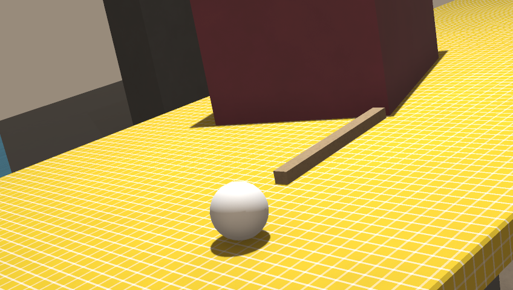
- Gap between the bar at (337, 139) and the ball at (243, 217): 7.7 centimeters
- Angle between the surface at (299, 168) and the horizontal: 90 degrees
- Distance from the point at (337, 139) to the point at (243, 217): 19.2 centimeters
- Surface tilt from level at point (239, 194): 38 degrees
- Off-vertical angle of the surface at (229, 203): 39 degrees
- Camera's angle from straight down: 74 degrees
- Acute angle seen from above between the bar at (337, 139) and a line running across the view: 53 degrees
